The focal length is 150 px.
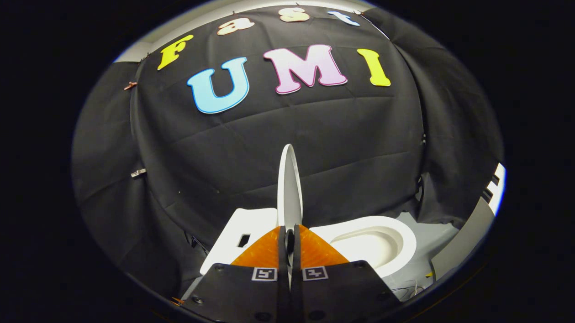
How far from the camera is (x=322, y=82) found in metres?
0.15

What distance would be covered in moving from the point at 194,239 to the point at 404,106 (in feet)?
1.58

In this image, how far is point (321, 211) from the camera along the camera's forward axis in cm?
20.9

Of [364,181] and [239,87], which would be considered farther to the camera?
[364,181]

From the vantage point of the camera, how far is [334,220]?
0.22 meters

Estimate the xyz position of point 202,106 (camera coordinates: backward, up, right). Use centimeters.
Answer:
(-14.7, 7.7, -10.4)

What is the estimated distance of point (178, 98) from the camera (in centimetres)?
13.8

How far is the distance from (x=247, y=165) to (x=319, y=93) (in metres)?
0.13

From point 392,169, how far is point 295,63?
0.765 feet

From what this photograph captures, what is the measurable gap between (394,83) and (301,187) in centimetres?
23.6

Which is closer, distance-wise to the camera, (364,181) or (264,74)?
(264,74)

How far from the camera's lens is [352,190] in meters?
0.20

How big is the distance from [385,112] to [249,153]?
0.648ft

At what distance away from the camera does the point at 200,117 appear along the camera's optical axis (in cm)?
15.1

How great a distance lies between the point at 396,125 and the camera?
0.17 metres

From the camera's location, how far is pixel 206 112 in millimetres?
150

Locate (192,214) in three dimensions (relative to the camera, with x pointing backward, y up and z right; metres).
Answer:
(-0.199, -0.104, -0.164)

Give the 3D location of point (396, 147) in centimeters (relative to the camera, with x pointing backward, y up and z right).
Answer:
(-18.7, 2.7, 17.3)

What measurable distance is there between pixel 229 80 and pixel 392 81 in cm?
23.4

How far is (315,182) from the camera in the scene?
190 millimetres
